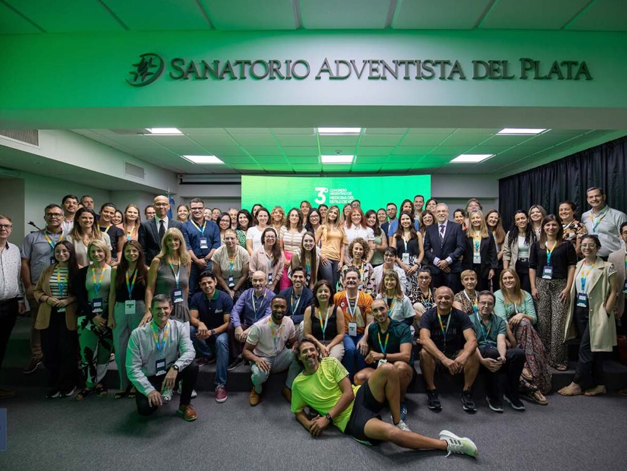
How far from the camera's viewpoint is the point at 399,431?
221 cm

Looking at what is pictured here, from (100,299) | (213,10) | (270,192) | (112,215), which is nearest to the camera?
(213,10)

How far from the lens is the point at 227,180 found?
9138mm

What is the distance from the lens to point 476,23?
7.45 ft

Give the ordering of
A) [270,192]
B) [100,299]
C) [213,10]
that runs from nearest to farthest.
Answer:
[213,10] → [100,299] → [270,192]

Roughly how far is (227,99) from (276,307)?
1.88m

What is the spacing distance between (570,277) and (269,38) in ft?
12.3

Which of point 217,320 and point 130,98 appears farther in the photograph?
point 217,320

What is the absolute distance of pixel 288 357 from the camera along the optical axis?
3.13 m

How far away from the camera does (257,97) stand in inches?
96.9

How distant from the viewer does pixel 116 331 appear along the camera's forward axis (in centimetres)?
309

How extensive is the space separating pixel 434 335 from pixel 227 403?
2104 mm

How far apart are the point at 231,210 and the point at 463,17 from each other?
411cm

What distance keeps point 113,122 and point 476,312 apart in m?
3.87

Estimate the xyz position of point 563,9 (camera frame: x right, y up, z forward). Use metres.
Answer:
(1.74, 1.57, 2.08)

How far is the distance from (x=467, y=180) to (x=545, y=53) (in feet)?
21.6

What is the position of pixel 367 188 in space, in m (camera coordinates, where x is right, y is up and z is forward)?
(1.43, 1.22, 8.09)

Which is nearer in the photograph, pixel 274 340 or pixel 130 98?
pixel 130 98

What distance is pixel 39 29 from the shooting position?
2.52 m

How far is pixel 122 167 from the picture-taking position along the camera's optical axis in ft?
22.5

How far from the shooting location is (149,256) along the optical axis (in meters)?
3.81

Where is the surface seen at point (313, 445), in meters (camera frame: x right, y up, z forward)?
(0.01, -1.58, 2.35)

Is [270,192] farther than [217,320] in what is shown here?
Yes
